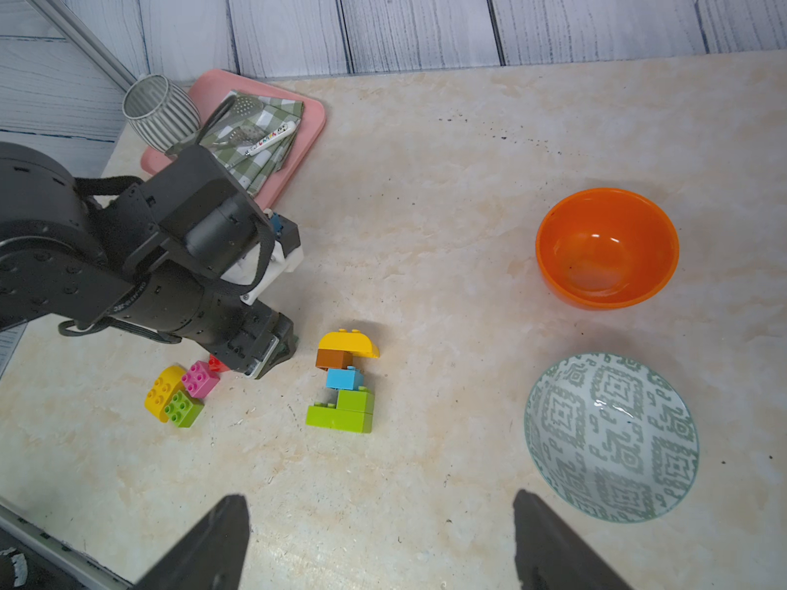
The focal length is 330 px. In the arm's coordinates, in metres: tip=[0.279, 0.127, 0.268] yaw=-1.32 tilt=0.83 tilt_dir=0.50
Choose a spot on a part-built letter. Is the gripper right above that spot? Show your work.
Part-built letter: at (345, 382)
Where the gripper would land: (451, 456)
Offset right in the image: about -0.104 m
Offset up in the image: about 0.067 m
Image right, in the arm's axes = (cos(yaw), sin(yaw)) = (cos(-1.32), sin(-1.32)) = (0.248, -0.969)
Image up, in the arm's axes = (-sin(yaw), cos(yaw)) = (0.969, 0.248)
Move = offset right * image right + offset up * image up = -0.104 * (0.248, -0.969) + 0.067 * (0.969, 0.248) = (0.039, 0.117) m
Goal = tip + move = (0.279, 0.127) + (0.039, 0.117) = (0.318, 0.244) m
Distance to move = sqrt(0.039^2 + 0.117^2) = 0.123 m
Lined up (within 0.02 m)? 0.123 >= 0.02, so no
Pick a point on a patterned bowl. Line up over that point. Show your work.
Patterned bowl: at (612, 435)
Where the gripper would land: (451, 456)
Offset right in the image: about 0.138 m
Offset up in the image: about 0.020 m
Image right, in the arm's axes = (cos(yaw), sin(yaw)) = (cos(-1.32), sin(-1.32)) = (0.248, -0.969)
Image up, in the arm's axes = (-sin(yaw), cos(yaw)) = (0.969, 0.248)
Move = offset right * image right + offset up * image up = 0.138 * (0.248, -0.969) + 0.020 * (0.969, 0.248) = (0.054, -0.129) m
Goal = tip + move = (0.279, 0.127) + (0.054, -0.129) = (0.333, -0.002) m
Distance to move = sqrt(0.054^2 + (-0.129)^2) = 0.140 m
Lined up to begin with (within 0.02 m)? 0.140 >= 0.02, so no
